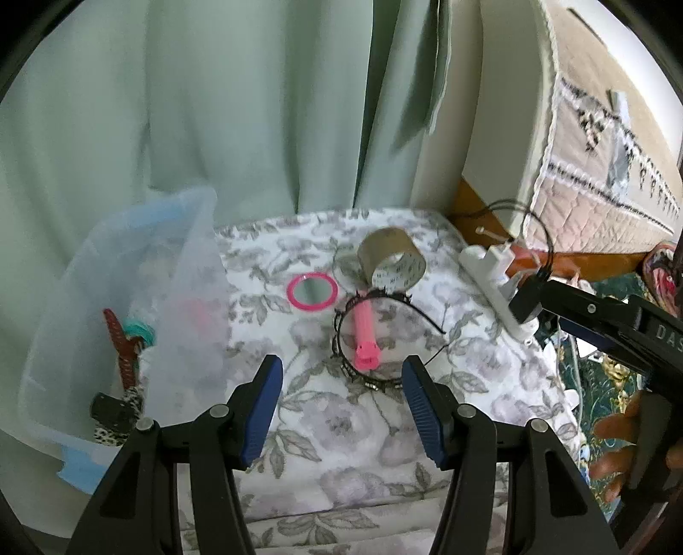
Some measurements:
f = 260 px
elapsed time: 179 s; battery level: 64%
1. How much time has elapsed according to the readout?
179 s
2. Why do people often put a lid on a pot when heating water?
A lid traps heat and steam, so the water comes to a boil faster.
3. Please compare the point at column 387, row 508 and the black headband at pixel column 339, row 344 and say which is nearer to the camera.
point at column 387, row 508
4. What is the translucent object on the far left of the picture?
A plastic storage bin
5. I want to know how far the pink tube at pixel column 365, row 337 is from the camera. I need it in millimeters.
311
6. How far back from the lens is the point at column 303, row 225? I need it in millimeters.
499
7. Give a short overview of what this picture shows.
A black two-fingered gripper with blue pads reaches toward a surface covered in a floral cloth, where several small items are lying. A translucent plastic bin stands on the left, and a white power strip with black cables sits on the right. Pale green curtains hang behind, and part of a person's hand is visible at the right edge.
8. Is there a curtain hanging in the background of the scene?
Yes, there is.
